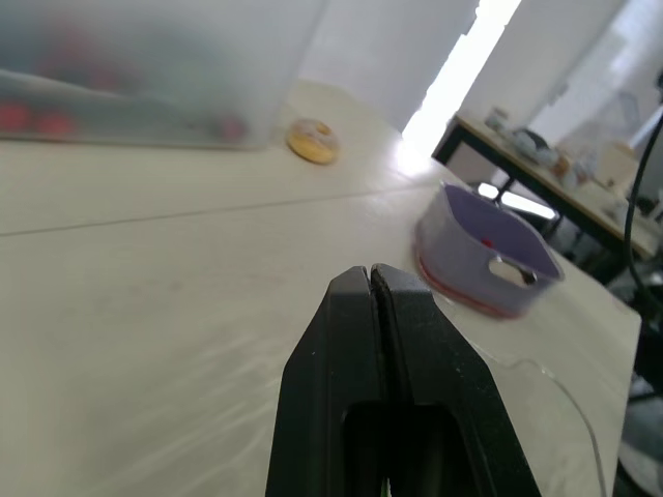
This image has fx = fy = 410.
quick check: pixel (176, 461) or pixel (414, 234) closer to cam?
pixel (176, 461)

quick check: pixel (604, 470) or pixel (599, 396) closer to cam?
pixel (604, 470)

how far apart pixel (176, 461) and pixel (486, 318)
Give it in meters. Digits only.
0.348

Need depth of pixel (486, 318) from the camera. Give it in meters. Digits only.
0.443

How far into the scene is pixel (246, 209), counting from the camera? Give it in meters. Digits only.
0.399

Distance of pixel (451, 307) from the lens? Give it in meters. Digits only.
0.431

